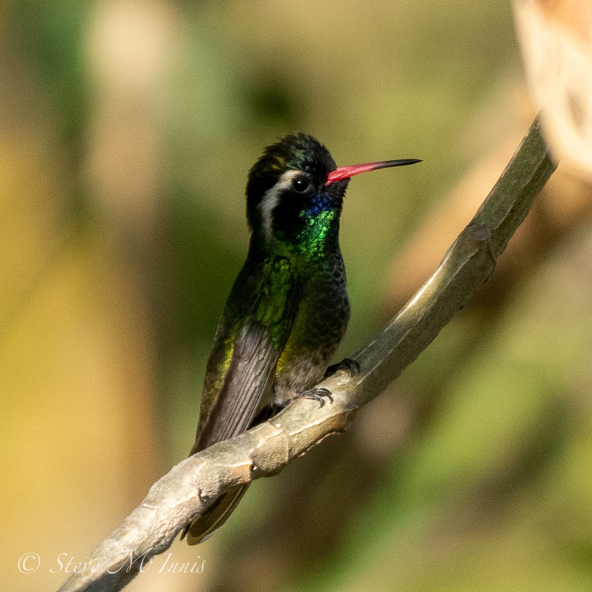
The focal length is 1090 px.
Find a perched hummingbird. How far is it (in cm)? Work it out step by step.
Location: (279, 302)
Endpoints: (205, 538), (320, 145)
Size in pixels = √((320 − 205)² + (538 − 145)²) = 409 px
Physical size ≈ 7.2 cm
Depth = focal length × physical size ÷ size in pixels = 1090 × 7.2 ÷ 409 = 19.2 cm
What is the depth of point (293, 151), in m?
0.188
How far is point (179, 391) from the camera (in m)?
0.234
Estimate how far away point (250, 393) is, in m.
0.178
